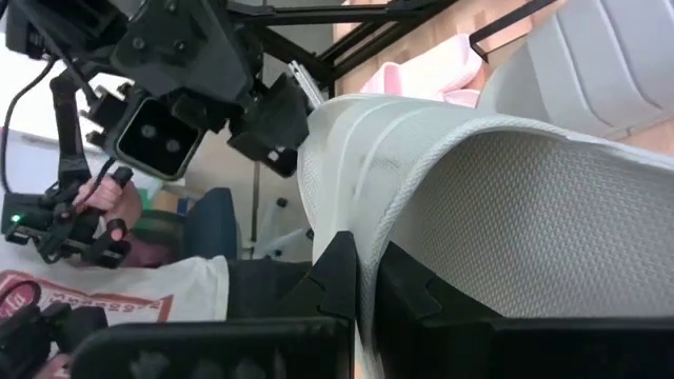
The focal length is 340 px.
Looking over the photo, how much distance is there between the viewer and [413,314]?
6.0 centimetres

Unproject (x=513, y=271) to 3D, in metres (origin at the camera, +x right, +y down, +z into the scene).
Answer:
(0.072, 0.034, 0.139)

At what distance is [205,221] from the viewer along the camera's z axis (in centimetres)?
179.3

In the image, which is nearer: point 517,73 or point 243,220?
point 517,73

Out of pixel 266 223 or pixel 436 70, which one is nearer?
pixel 436 70

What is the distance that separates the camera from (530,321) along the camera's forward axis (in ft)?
0.117

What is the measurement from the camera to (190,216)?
195.4 centimetres

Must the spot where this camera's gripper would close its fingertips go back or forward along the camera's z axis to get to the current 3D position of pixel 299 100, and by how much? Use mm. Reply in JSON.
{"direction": "forward", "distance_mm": 107}

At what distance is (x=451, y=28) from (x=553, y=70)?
1.188ft

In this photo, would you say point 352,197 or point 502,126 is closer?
point 502,126

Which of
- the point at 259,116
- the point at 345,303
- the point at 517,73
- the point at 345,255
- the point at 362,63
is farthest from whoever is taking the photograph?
the point at 362,63

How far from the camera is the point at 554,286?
132 millimetres

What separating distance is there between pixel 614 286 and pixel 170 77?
0.706 ft

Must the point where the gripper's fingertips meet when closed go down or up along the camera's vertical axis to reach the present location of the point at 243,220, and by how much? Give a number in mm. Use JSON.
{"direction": "down", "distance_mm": 223}

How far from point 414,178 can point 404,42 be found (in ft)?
1.957

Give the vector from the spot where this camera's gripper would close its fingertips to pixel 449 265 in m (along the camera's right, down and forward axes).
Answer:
(0.039, 0.015, 0.039)

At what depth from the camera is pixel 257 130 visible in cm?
22.3

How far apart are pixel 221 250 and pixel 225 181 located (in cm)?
137.3

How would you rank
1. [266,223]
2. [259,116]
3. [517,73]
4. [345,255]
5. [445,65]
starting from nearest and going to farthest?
1. [345,255]
2. [259,116]
3. [517,73]
4. [445,65]
5. [266,223]

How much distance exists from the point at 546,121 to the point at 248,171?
2.557 metres

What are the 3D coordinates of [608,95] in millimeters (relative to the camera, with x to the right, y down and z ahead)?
(160, -54, 199)

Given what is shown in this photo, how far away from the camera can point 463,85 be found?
0.484 meters

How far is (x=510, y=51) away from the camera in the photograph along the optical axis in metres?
0.463

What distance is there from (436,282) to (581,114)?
0.205 metres

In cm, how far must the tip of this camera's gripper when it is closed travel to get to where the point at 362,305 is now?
2.6

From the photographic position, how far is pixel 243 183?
2.667 m

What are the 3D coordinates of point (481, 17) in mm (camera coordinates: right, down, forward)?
(217, -252, 503)
